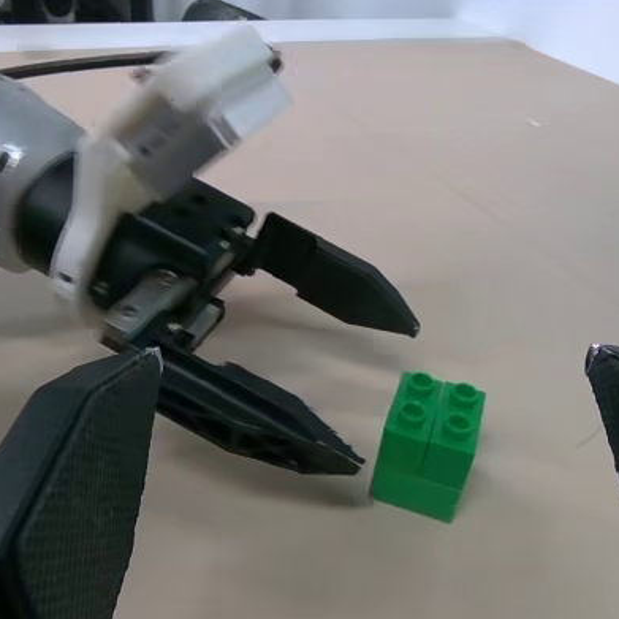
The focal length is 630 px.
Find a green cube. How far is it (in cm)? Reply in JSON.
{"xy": [432, 442], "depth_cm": 19.5}
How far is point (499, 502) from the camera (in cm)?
22.4
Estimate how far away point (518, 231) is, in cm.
39.7
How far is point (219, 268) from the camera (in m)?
0.229
